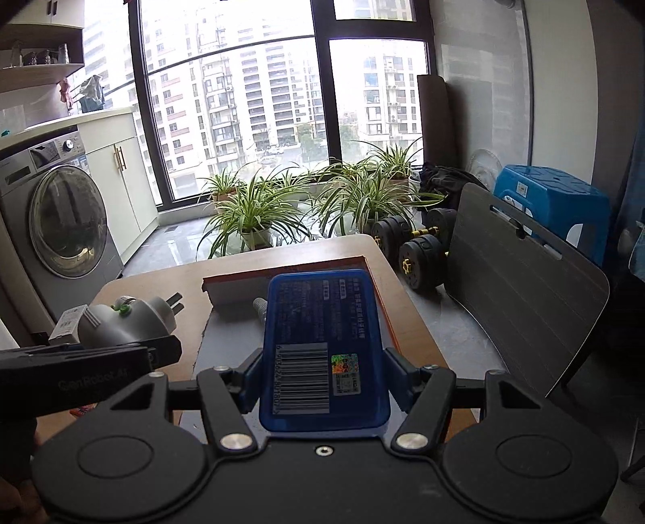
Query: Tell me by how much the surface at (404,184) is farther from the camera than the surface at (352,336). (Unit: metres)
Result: 1.4
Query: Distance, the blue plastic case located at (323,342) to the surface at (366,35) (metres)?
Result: 2.0
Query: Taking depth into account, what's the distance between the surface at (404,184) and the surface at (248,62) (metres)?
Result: 1.2
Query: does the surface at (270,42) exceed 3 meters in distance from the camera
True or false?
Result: False
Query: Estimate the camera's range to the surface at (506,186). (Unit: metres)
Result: 0.7
